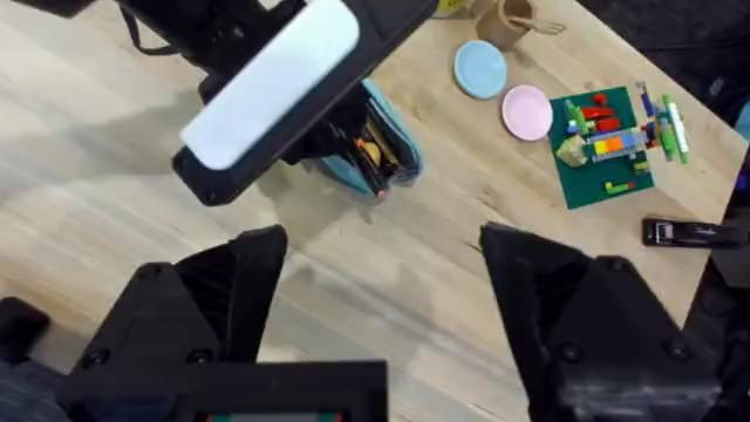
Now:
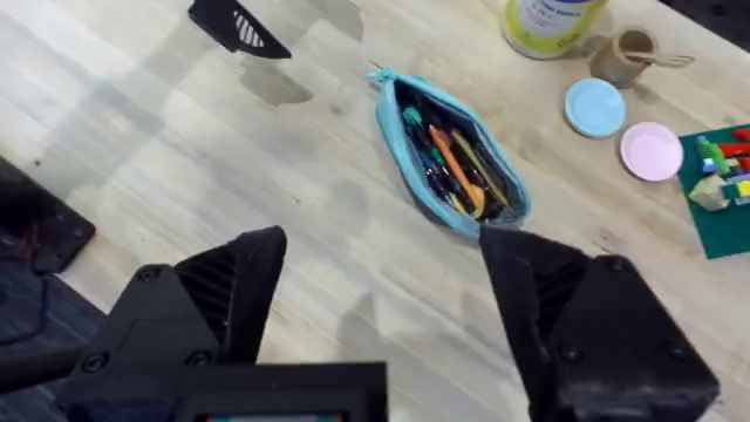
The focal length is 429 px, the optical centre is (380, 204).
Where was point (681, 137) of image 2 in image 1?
[551, 100]
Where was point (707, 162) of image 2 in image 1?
[571, 123]
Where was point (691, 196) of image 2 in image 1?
[558, 154]
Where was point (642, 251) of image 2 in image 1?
[517, 204]
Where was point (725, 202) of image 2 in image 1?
[584, 159]
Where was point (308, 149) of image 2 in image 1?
[188, 103]
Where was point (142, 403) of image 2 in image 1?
on the gripper
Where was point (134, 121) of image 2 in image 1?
out of view
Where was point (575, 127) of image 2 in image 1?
[463, 87]
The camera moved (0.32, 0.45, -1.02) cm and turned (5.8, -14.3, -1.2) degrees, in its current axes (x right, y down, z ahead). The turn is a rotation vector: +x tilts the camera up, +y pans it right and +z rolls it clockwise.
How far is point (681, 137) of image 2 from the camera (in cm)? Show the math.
In image 1: (551, 100)
Lens distortion: small
Without the rotation = (551, 100) rotated by (-5.8, 14.3, 1.2) degrees = (689, 139)
Disparity in x = 689 - 681 = 8 px, too small to triangulate
Depth ≈ 56.4 cm
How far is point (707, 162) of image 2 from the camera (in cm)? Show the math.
In image 1: (571, 123)
Lens distortion: small
Without the rotation = (571, 123) rotated by (-5.8, 14.3, 1.2) degrees = (716, 164)
Disparity in x = 716 - 707 = 9 px, too small to triangulate
Depth ≈ 53.4 cm
